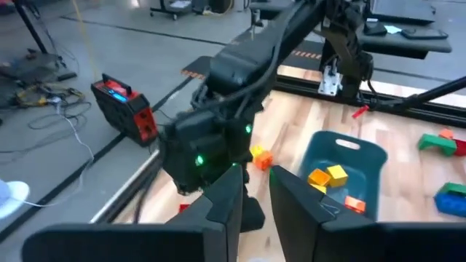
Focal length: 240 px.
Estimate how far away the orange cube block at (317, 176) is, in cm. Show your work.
Physical size ≈ 4.4 cm
Edges: (308, 176), (331, 178)
Size in the image = √((331 − 308)² + (178 − 176)²) = 23 px
Distance = focal length × physical size ÷ size in the image = 240 × 4.4 ÷ 23 = 45.9 cm
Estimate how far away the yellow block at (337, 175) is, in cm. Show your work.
Physical size ≈ 4.2 cm
Edges: (335, 165), (339, 186)
Size in the image = √((339 − 335)² + (186 − 165)²) = 21 px
Distance = focal length × physical size ÷ size in the image = 240 × 4.2 ÷ 21 = 48.0 cm
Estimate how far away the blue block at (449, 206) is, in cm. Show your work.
Physical size ≈ 3.5 cm
Edges: (448, 213), (452, 195)
Size in the image = √((452 − 448)² + (213 − 195)²) = 18 px
Distance = focal length × physical size ÷ size in the image = 240 × 3.5 ÷ 18 = 46.7 cm
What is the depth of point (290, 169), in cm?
52.8
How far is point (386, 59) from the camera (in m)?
2.786
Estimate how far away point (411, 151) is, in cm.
55.8
